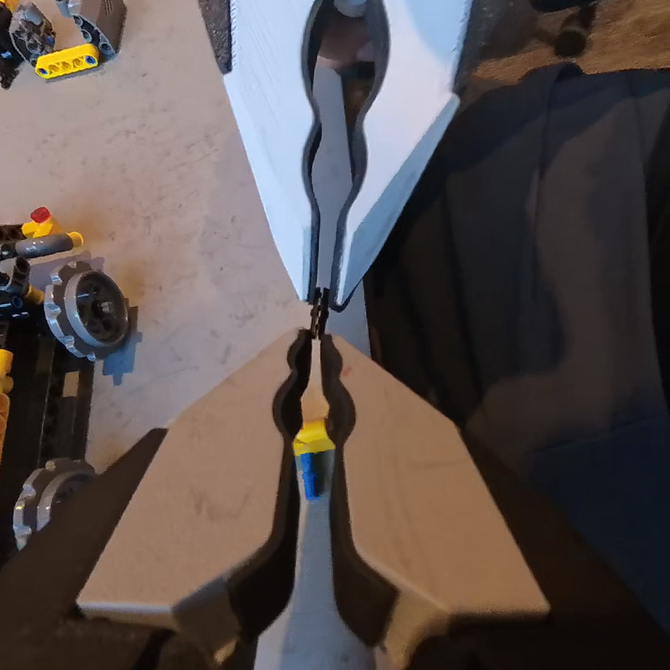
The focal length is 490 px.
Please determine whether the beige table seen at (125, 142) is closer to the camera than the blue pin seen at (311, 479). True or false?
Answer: false
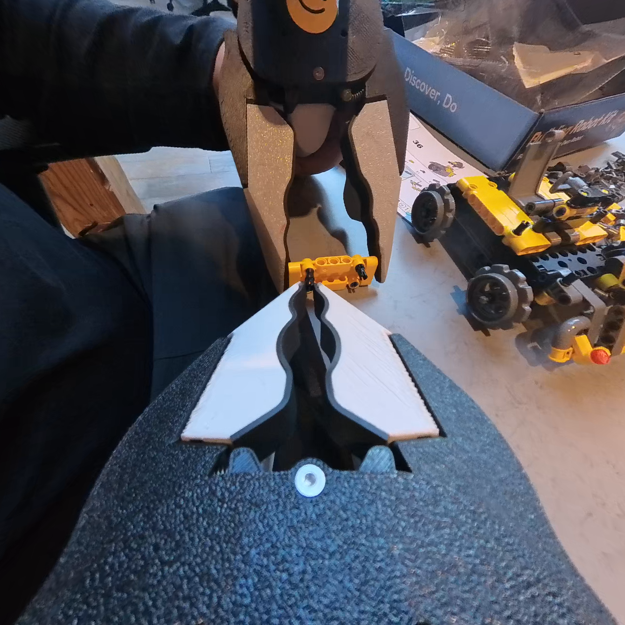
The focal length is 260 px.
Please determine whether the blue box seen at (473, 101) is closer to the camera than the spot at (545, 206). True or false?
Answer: false
